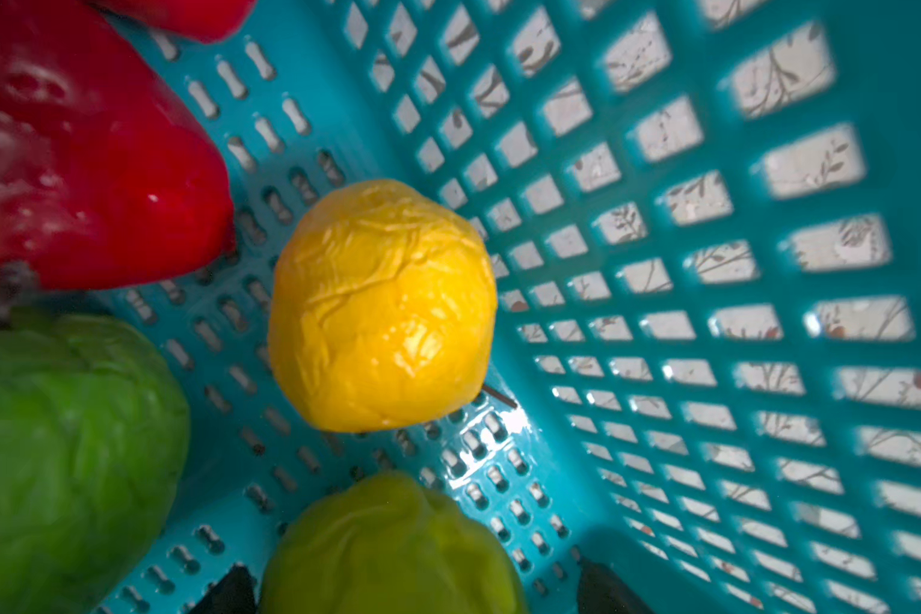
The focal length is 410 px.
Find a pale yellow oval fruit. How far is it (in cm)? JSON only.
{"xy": [382, 322], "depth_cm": 7.1}
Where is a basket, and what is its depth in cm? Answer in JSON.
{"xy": [711, 167], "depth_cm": 5.6}
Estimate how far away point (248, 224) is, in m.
0.115
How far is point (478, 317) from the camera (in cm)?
7.9
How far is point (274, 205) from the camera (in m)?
0.116
